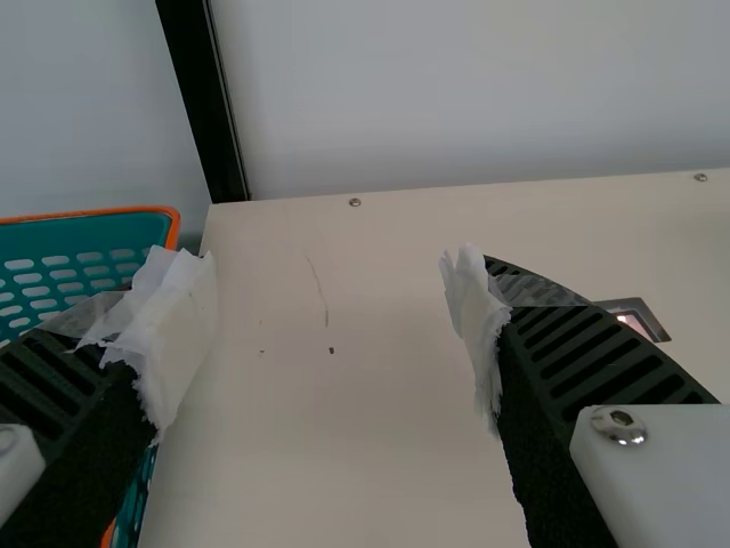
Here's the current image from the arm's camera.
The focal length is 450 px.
What's the camera depth reading for the point at (110, 282)?
(A) 23.7cm (B) 100.3cm (C) 11.6cm (D) 48.8cm
D
Of the two, the point at (399, 362) and the point at (671, 177), which one is farther back?
(A) the point at (671, 177) (B) the point at (399, 362)
A
How far away from the viewer does the point at (63, 172) sit?
(A) 53.4cm (B) 30.8cm
A
